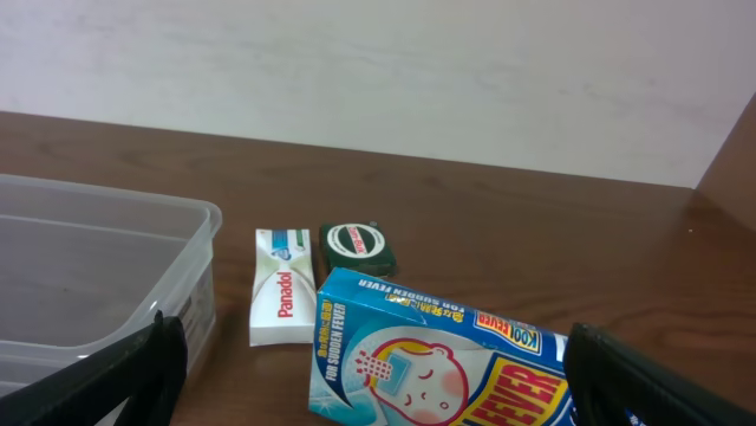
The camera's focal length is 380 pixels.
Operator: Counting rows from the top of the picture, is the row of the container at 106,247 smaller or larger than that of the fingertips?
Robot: smaller
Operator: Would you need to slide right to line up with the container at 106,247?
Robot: nope
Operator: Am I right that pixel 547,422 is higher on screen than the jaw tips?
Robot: nope
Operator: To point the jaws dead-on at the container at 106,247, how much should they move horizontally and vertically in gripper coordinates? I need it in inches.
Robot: left 8 inches, down 3 inches
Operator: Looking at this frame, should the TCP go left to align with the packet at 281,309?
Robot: yep
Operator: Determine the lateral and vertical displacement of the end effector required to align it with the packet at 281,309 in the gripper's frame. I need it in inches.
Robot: left 3 inches, down 4 inches
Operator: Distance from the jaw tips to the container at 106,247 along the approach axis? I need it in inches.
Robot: 7 inches
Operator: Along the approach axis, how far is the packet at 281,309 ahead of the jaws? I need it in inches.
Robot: 6 inches
